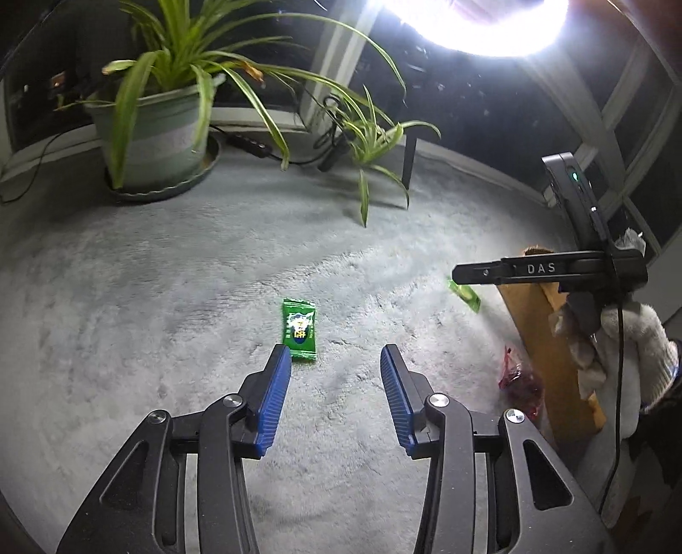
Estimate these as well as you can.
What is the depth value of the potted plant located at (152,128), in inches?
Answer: 6.1 in
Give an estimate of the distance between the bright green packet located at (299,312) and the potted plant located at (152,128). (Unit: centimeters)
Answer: 20.8 cm
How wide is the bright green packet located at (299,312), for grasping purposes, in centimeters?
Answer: 2.2 cm
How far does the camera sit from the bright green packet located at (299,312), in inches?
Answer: 7.8 in
